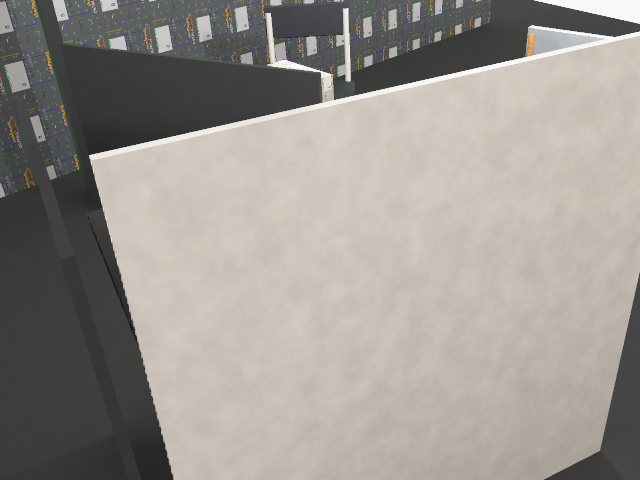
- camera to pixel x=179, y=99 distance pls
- 46.0 in
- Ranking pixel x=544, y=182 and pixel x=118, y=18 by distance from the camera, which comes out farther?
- Pixel x=118, y=18
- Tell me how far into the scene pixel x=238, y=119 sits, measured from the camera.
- 44.1 in
